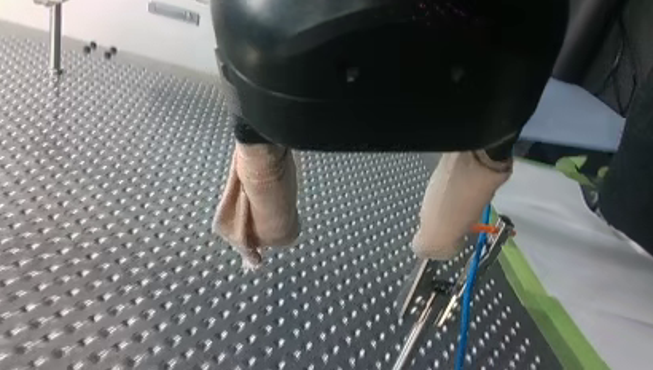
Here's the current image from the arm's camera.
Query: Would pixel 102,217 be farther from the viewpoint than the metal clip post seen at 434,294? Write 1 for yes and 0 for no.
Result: 1
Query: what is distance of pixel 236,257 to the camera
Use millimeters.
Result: around 403 millimeters
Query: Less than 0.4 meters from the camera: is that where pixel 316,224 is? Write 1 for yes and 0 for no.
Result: 0
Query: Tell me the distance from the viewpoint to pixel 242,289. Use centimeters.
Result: around 37.6 centimeters
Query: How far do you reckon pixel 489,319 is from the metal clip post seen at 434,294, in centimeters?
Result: around 23.4 centimeters
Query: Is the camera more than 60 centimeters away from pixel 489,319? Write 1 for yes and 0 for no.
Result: 0
